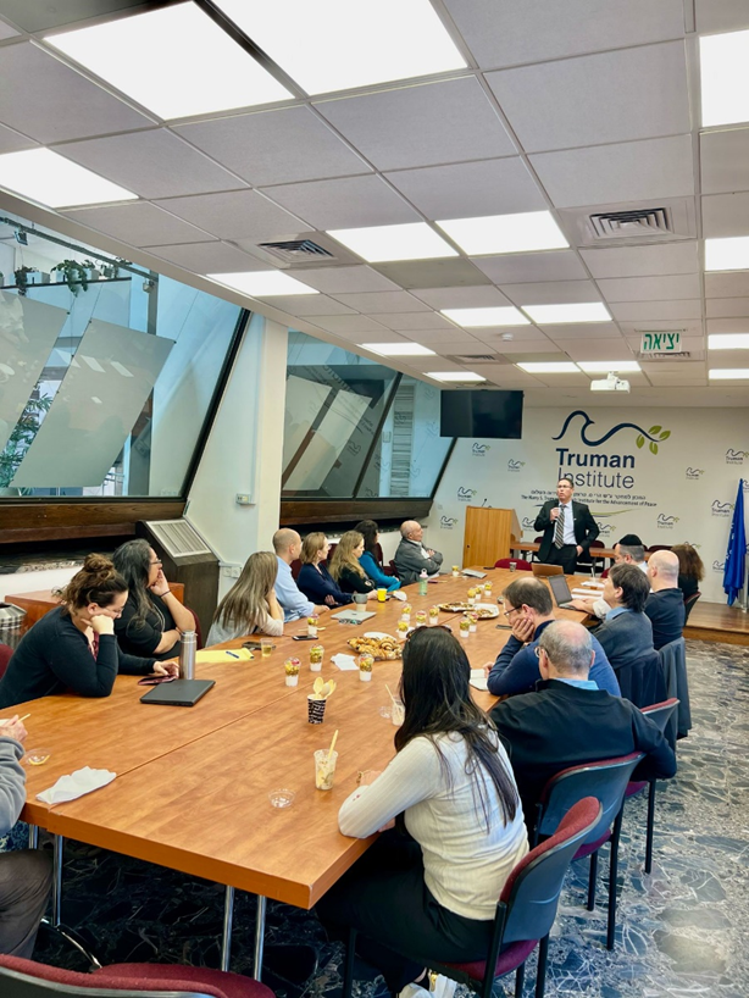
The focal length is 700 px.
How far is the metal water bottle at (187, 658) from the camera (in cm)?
314.8
